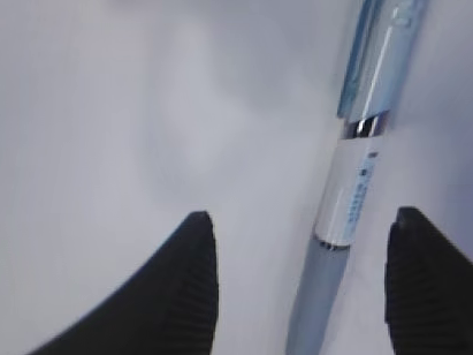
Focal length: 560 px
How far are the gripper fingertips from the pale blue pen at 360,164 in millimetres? 44 millimetres.
